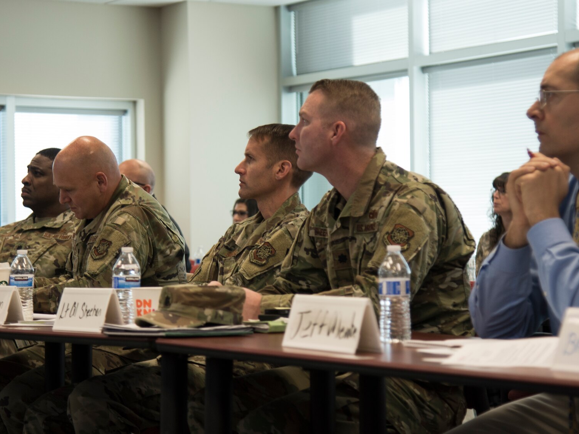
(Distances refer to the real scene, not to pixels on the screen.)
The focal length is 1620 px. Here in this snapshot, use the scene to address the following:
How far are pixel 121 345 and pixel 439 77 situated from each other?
10.3 m

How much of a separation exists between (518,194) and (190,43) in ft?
38.8

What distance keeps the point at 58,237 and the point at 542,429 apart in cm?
439

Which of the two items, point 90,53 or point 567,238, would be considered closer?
point 567,238

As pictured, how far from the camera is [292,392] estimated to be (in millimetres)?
4461

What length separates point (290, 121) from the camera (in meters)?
15.9

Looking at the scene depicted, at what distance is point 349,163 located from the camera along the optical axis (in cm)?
466

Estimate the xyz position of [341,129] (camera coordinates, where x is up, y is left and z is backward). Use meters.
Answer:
(0.26, -0.15, -4.75)

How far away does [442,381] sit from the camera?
8.25 feet

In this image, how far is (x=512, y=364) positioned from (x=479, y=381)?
0.50 ft

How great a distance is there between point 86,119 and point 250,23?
1869 millimetres

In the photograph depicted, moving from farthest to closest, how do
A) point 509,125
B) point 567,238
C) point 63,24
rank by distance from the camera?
1. point 63,24
2. point 509,125
3. point 567,238

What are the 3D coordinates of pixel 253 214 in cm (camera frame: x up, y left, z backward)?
(2, 28, -1245)

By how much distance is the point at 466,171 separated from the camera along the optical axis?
43.8 feet

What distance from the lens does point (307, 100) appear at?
16.4 feet

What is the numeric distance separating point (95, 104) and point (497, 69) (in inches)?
183

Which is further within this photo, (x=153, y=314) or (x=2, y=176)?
(x=2, y=176)

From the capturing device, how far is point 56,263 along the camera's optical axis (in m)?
7.09

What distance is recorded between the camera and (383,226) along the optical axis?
4.13 m

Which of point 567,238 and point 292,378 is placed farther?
point 292,378

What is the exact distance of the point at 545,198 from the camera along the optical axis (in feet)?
10.8

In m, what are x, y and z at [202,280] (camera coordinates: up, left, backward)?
(-0.25, 0.33, -6.22)

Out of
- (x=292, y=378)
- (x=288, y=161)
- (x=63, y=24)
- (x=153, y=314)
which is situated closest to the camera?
(x=153, y=314)
